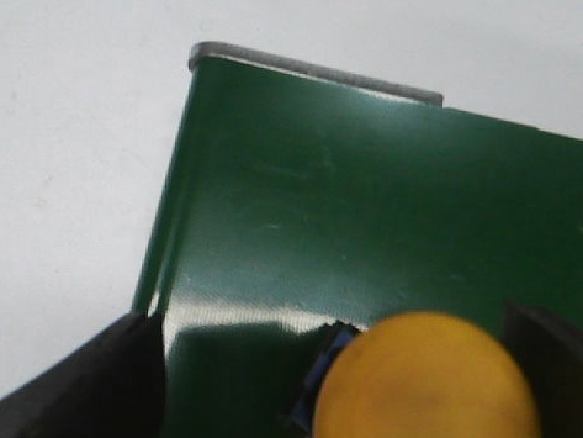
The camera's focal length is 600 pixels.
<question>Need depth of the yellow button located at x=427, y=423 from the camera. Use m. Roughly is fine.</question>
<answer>The distance from the camera to the yellow button located at x=427, y=423 is 0.10 m.</answer>
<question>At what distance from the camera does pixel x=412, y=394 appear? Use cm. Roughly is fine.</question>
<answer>Pixel x=412, y=394 is at a depth of 10 cm.</answer>
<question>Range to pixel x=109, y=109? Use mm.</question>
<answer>Seen from the camera, pixel x=109, y=109 lies at a depth of 256 mm.</answer>
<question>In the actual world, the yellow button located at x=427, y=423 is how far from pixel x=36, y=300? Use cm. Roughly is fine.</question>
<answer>The distance separating the yellow button located at x=427, y=423 and pixel x=36, y=300 is roughly 18 cm.</answer>
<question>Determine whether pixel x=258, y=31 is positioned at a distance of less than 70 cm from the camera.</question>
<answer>Yes.</answer>
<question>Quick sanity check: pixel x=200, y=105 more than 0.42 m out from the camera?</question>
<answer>No.</answer>
